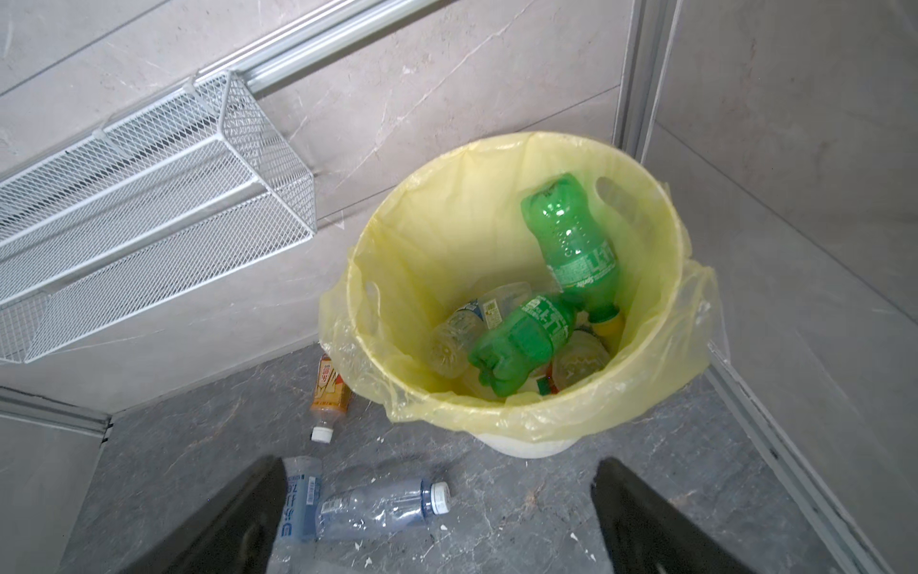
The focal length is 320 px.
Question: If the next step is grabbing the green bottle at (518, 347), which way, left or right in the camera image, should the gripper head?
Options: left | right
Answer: right

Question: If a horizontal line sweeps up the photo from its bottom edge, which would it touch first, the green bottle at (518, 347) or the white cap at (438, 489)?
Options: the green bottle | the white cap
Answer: the white cap

